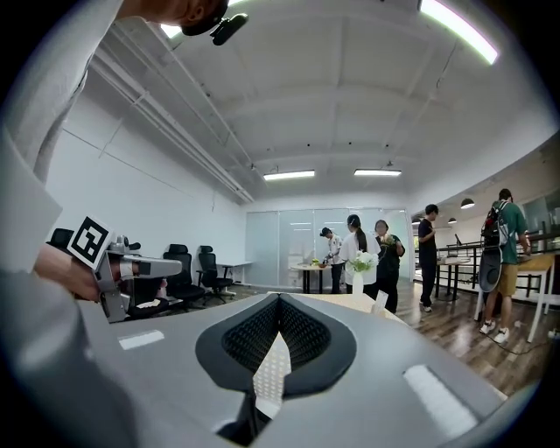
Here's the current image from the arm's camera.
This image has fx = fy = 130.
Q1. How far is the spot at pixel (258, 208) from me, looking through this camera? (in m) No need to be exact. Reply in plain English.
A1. From where the picture was taken, the spot at pixel (258, 208) is about 4.1 m away.

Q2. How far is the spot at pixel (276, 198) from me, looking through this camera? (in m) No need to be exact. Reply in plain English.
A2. From where the picture was taken, the spot at pixel (276, 198) is about 4.1 m away.

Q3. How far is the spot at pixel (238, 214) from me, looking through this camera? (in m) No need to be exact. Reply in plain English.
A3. From where the picture was taken, the spot at pixel (238, 214) is about 4.0 m away.

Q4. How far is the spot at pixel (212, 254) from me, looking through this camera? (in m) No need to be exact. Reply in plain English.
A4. From where the picture was taken, the spot at pixel (212, 254) is about 2.7 m away.

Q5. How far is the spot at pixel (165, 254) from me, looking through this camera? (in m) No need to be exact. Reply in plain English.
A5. From where the picture was taken, the spot at pixel (165, 254) is about 1.7 m away.

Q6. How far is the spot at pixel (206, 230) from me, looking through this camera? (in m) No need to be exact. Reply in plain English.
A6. From where the picture was taken, the spot at pixel (206, 230) is about 2.7 m away.

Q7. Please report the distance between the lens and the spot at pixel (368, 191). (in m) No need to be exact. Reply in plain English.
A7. The depth of the spot at pixel (368, 191) is 3.5 m.

